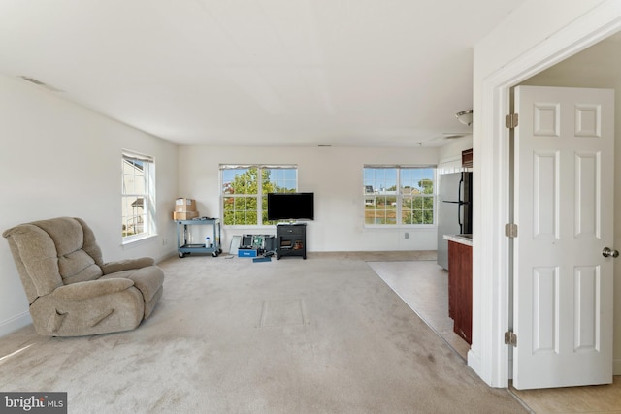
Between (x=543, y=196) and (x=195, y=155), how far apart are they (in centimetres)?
608

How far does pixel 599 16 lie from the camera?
3.89 ft

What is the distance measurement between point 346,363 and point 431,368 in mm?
627

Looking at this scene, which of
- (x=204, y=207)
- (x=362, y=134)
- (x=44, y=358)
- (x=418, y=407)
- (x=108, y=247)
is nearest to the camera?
(x=418, y=407)

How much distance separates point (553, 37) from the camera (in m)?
1.39

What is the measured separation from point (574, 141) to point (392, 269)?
353cm

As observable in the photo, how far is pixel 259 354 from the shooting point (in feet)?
7.34

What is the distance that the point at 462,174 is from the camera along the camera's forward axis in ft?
14.3

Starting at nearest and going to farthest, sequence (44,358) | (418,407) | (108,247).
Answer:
(418,407) → (44,358) → (108,247)

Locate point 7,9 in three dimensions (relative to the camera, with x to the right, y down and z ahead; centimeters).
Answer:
(-182, -119, 164)

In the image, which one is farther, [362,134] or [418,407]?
[362,134]

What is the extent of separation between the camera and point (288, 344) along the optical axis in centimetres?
239

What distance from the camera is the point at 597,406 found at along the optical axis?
1.64m

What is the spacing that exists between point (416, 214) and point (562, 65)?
486 centimetres

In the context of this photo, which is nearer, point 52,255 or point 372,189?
point 52,255

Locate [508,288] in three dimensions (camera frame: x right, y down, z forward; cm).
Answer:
(134, 55, 185)

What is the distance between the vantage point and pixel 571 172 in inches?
69.4

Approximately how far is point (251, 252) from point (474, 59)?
16.5 feet

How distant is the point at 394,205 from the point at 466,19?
504 cm

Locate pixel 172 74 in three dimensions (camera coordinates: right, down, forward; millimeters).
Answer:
(-1276, -1227, 2521)

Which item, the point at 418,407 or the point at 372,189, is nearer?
the point at 418,407

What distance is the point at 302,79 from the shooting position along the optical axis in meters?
2.65

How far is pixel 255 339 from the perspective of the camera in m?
2.47
